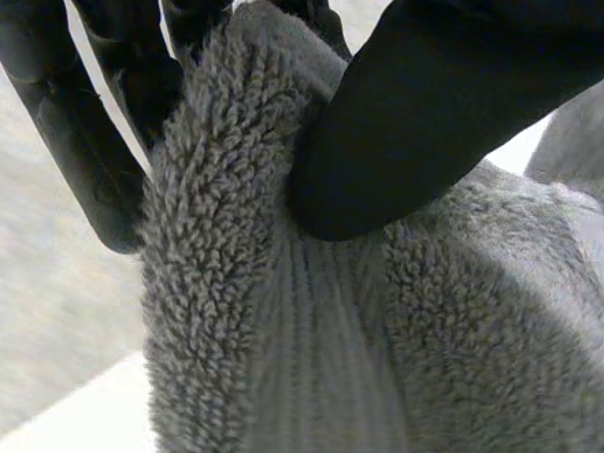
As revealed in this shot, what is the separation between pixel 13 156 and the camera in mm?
592

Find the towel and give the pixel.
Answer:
[384,363]

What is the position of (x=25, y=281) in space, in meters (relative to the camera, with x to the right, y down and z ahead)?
(-0.326, 0.065, 0.614)

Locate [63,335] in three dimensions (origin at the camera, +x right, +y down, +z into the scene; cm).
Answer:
(-29.2, 13.4, 63.9)

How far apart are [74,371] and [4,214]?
0.688ft

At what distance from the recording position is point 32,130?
597 mm

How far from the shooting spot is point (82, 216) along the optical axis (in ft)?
2.07

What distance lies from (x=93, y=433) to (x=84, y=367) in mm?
132

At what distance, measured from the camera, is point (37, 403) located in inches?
25.07

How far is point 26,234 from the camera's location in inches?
23.95

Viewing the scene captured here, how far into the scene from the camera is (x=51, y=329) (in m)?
0.63

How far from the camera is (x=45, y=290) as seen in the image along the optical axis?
0.62 meters

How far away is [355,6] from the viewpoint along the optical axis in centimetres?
73.1

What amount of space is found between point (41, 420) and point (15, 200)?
26.7 cm

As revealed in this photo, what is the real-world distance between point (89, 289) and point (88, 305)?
0.82 inches
